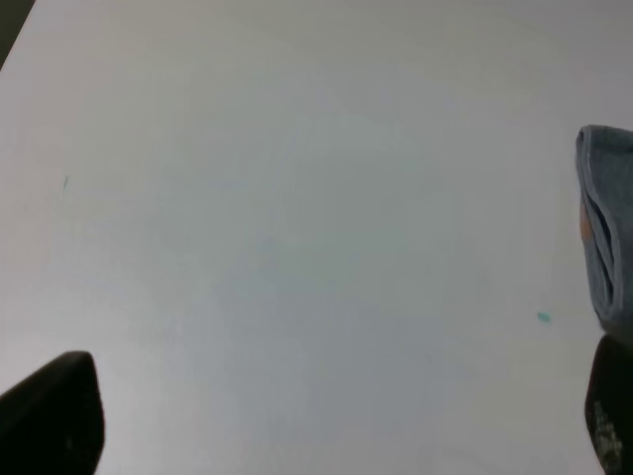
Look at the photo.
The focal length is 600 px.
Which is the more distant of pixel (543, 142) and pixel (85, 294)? Pixel (543, 142).
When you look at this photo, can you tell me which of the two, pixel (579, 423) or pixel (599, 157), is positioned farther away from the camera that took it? Pixel (599, 157).
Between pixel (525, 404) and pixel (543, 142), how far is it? Approximately 0.21 m.
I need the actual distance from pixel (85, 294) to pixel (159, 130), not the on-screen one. Approximately 0.13 m.
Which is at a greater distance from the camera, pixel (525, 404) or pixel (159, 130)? Pixel (159, 130).
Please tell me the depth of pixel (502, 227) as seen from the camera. Approximately 0.42 m.
